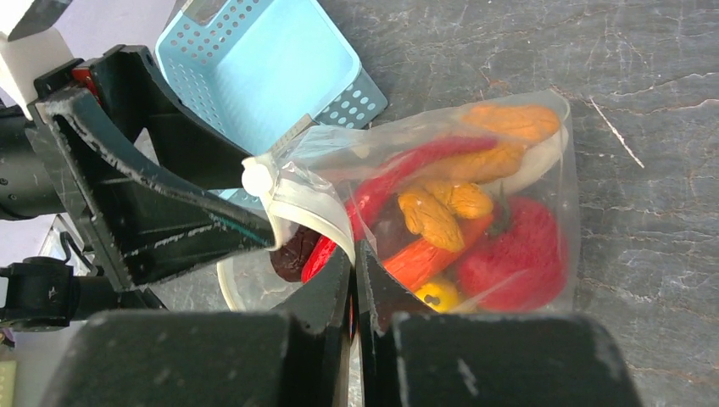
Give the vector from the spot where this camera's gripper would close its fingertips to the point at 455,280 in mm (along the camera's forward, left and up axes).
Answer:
(73, -61, -29)

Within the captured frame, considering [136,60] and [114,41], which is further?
[114,41]

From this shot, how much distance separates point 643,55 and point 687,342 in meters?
0.210

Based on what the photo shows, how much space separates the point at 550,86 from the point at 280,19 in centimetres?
36.3

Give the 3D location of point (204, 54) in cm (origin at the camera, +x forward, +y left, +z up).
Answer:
(53.0, 22.2, 21.8)

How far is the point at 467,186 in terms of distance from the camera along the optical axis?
23.0 cm

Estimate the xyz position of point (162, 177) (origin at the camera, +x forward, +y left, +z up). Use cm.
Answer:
(17.3, 9.3, 1.3)

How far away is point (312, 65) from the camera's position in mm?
451

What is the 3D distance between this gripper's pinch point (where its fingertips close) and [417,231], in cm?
8.1

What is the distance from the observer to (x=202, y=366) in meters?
0.031

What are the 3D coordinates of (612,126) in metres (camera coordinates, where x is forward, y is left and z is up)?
(0.281, -0.197, 0.060)

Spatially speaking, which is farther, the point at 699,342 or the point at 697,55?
the point at 697,55

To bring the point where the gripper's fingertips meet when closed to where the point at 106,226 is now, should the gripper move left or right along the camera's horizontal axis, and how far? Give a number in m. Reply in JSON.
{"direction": "left", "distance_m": 0.115}

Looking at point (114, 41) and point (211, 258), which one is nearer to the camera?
point (211, 258)

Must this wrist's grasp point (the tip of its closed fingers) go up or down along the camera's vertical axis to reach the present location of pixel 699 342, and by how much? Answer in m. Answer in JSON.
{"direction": "down", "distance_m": 0.072}

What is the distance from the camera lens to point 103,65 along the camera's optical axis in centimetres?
19.2

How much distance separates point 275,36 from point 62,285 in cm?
42.7

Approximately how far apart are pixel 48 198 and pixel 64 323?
0.387 metres

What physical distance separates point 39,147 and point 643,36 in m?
0.398

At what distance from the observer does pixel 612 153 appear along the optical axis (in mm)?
278

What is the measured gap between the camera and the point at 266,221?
21.0 cm

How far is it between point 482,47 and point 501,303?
0.246 metres

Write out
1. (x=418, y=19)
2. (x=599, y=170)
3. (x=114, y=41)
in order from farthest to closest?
(x=114, y=41)
(x=418, y=19)
(x=599, y=170)

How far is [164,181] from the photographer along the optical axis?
173mm

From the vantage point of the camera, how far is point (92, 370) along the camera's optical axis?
0.031 m

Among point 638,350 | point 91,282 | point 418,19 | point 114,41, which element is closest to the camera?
point 638,350

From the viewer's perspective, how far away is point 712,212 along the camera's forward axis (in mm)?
243
